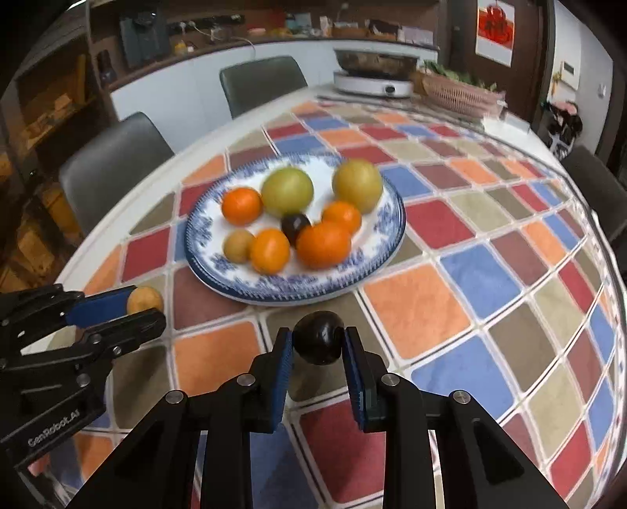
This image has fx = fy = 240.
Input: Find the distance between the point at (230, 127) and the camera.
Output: 43 cm
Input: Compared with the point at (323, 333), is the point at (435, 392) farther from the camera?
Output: Yes
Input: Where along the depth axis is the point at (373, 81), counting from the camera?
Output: 48 cm
